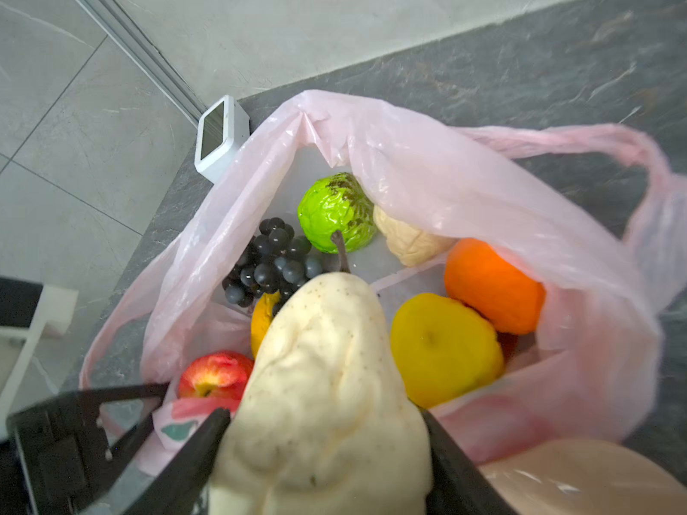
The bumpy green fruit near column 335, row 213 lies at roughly 24 cm from the camera.
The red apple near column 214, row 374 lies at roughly 21 cm from the camera.
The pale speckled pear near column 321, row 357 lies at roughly 8 cm from the camera.
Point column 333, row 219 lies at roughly 24 cm from the camera.
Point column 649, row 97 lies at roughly 24 cm from the camera.
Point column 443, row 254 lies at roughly 25 cm from the camera.
